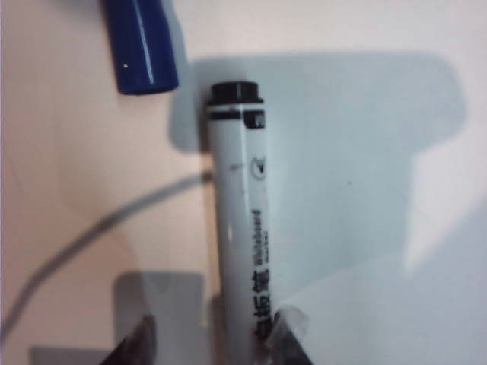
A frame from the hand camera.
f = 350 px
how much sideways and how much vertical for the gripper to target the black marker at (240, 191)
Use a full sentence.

For a straight-on approach to the black marker at (240, 191), shift the end effector 0.6 cm to the right and 3.1 cm up.

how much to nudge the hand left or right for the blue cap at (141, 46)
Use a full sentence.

To be in line with the blue cap at (141, 46), the fingertips should slide 1.9 cm to the left.

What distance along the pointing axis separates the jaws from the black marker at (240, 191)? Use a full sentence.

The approach depth from the fingertips to the black marker at (240, 191) is about 1.6 cm.

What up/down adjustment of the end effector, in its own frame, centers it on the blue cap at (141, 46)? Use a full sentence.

In the gripper frame, the vertical correction needed to align with the blue cap at (141, 46) is 6.5 cm up.

